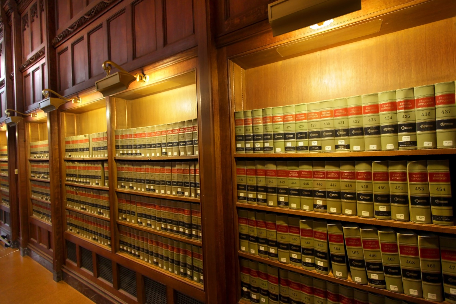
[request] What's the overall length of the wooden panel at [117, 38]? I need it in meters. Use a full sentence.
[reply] In real life, the wooden panel at [117, 38] is about 0.39 metres long.
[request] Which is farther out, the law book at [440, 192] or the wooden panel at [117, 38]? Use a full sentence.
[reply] Given the law book at [440, 192] and the wooden panel at [117, 38], the farther one from the lens is the wooden panel.
